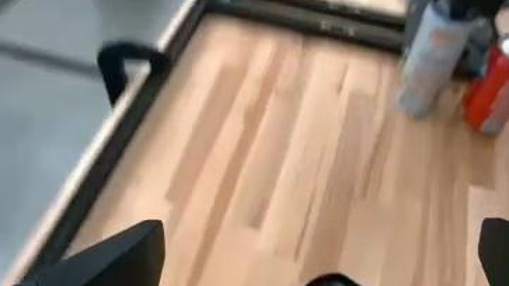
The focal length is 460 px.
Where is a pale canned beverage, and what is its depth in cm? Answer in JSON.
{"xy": [445, 25], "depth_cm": 49.2}
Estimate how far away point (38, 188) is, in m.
1.467
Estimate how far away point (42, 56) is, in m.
1.810
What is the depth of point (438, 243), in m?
0.500
